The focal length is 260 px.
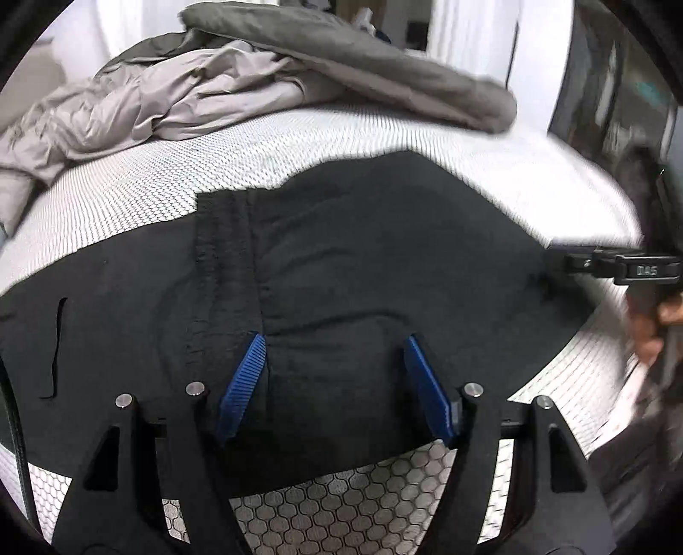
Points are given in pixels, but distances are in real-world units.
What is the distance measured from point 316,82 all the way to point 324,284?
20.13 inches

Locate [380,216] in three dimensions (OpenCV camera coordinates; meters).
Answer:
(0.035, -0.043, 0.193)

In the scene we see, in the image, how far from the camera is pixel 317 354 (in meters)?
0.13

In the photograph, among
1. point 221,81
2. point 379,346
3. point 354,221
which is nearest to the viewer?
point 379,346

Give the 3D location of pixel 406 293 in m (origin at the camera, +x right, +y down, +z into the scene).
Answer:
(0.044, 0.012, 0.154)

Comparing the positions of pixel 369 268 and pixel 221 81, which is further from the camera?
pixel 221 81

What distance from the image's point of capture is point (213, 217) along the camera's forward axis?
18.9 cm

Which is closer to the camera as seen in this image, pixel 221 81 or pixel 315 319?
pixel 315 319

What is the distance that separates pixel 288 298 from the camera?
14.6 cm

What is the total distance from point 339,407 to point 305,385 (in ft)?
0.06

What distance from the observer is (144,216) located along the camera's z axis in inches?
9.64

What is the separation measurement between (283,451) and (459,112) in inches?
24.36

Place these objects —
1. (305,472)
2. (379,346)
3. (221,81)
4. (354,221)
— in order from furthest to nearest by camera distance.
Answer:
(221,81), (354,221), (379,346), (305,472)

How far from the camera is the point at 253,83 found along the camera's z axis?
0.41 metres

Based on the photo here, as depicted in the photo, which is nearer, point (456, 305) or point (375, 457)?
point (375, 457)

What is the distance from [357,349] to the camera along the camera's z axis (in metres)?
0.13

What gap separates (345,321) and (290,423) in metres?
0.06

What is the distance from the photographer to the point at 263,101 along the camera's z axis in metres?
0.43

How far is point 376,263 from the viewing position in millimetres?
167

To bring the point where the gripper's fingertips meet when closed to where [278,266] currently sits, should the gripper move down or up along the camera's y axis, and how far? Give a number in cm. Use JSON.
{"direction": "up", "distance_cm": 3.8}

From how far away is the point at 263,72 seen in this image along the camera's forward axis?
40.4 centimetres

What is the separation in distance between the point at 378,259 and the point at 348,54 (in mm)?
486

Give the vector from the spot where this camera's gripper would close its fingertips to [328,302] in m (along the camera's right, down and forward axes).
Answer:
(-0.002, -0.018, 0.014)

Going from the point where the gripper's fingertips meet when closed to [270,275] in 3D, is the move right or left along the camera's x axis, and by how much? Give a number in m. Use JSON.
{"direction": "left", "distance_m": 0.038}

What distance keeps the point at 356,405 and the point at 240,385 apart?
0.183 ft

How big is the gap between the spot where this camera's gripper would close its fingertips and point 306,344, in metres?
0.01

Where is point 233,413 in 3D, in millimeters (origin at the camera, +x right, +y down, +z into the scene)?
(-32, 45, 71)
